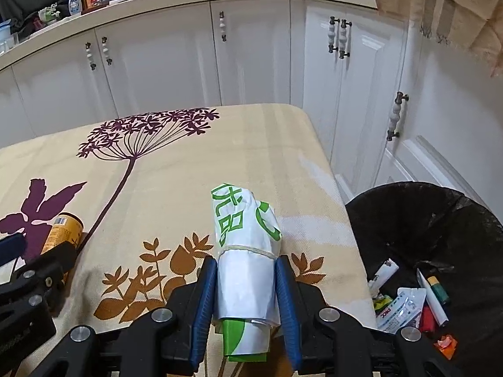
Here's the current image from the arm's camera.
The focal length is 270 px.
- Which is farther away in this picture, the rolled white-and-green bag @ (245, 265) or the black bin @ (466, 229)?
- The black bin is more distant.
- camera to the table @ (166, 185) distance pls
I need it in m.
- I'd estimate 0.21 m.
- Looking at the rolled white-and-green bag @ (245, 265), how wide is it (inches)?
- Probably around 1 in.
